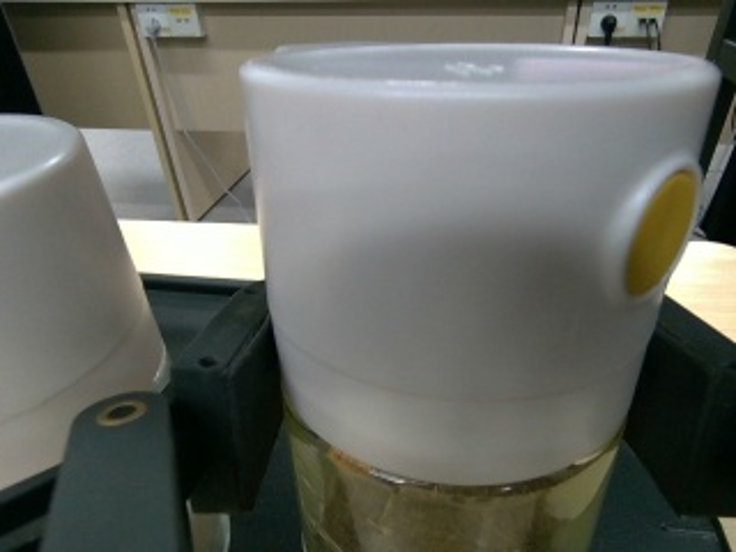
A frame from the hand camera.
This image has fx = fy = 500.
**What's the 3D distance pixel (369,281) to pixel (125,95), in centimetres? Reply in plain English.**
Around 172.7 cm, point to point.

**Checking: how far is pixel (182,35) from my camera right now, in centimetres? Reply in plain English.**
Somewhere near 138.8 cm.

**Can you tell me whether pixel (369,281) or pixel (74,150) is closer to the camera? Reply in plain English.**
It's pixel (369,281).

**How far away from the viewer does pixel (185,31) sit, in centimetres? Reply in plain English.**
Roughly 137.8 cm.

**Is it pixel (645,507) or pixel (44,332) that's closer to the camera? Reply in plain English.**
Pixel (44,332), I think.

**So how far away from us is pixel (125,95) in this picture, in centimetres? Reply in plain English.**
The depth is 152.0 cm.

